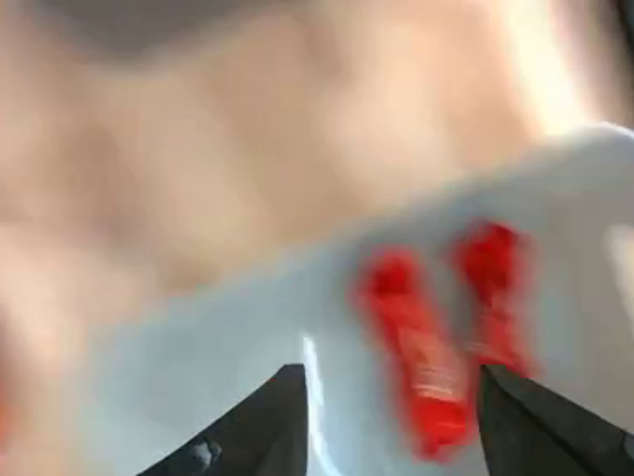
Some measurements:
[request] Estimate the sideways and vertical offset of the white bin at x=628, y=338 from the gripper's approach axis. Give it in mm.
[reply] 100 mm right, then 37 mm down
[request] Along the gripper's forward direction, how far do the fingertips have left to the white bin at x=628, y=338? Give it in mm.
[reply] 106 mm
